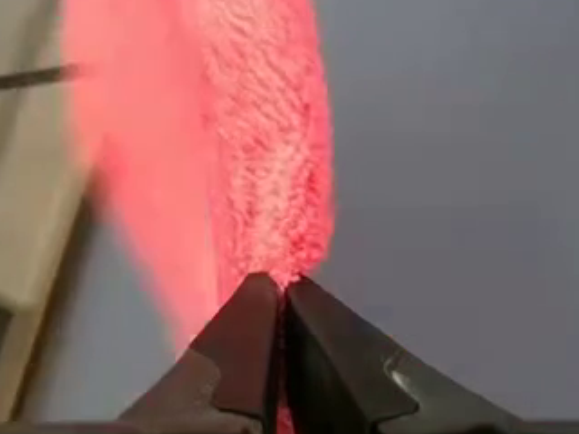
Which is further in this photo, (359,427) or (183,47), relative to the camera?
(183,47)

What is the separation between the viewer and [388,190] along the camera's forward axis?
44.1 cm

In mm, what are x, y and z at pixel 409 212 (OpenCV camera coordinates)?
(84, -3, 428)

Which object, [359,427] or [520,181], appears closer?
[359,427]

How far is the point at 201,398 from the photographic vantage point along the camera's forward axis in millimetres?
63

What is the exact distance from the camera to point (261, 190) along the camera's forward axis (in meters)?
0.120

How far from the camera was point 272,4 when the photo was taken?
0.419 feet

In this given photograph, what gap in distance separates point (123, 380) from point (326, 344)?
0.411 metres

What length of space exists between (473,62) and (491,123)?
0.190 feet

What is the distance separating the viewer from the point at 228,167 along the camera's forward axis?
0.398 feet

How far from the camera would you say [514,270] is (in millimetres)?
387

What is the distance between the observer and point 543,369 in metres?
0.358

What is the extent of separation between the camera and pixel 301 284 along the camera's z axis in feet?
0.333

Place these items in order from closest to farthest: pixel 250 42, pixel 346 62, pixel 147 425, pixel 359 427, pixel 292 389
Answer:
pixel 147 425
pixel 359 427
pixel 292 389
pixel 250 42
pixel 346 62

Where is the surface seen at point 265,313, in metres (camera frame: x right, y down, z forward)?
(-0.004, 0.014, 0.087)

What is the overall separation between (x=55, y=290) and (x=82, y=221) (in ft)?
0.225

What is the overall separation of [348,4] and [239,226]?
0.460 meters

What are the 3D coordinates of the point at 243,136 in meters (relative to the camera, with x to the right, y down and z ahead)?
(-0.010, -0.017, 0.122)

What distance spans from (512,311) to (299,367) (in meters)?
0.319

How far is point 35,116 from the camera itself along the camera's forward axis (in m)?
1.897

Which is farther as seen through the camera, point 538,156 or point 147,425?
point 538,156

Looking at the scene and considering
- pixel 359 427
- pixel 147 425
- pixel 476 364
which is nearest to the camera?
pixel 147 425

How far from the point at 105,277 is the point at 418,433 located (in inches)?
18.92
